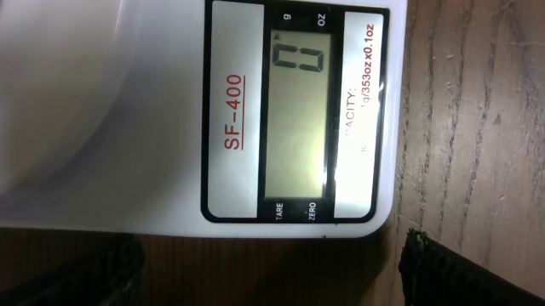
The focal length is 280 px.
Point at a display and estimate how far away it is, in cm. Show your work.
Pixel: (295, 174)
Opposite edges: (294, 196), (300, 32)
Span in the image = √((300 - 294)² + (196 - 32)²) = 164 px
Physical span ≈ 5.1 cm
Distance from the camera = focal length × physical span / span in the image = 280 × 5.1 / 164 = 8.7 cm
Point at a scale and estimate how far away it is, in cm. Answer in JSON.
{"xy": [239, 149], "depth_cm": 8.7}
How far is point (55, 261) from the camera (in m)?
0.107
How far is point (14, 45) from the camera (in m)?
0.072
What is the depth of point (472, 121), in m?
0.102
